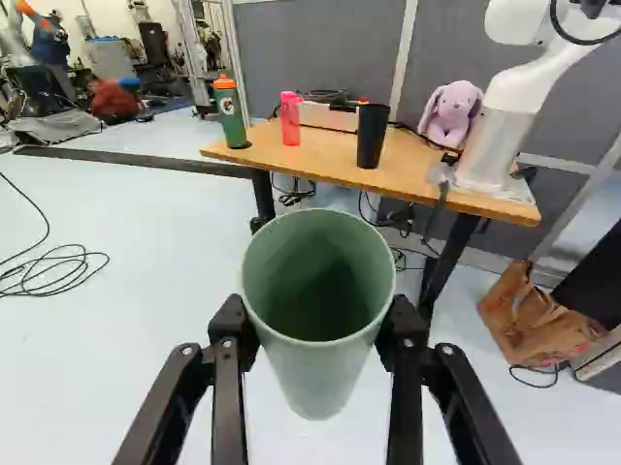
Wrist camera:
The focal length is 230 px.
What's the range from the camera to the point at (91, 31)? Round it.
The depth is 3.93 m.
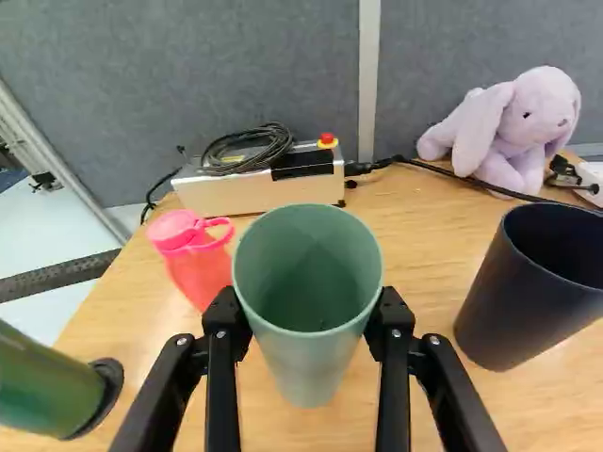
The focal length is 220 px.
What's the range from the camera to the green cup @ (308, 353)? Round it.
The depth is 0.10 m.
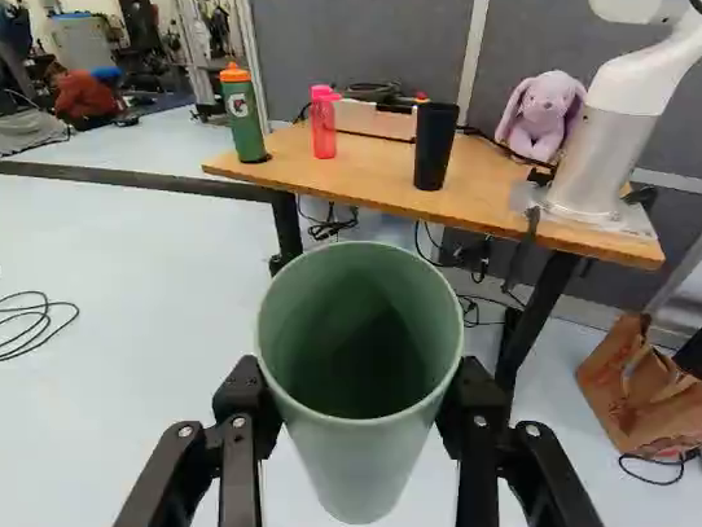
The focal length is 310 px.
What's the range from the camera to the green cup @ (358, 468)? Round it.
The depth is 0.11 m.
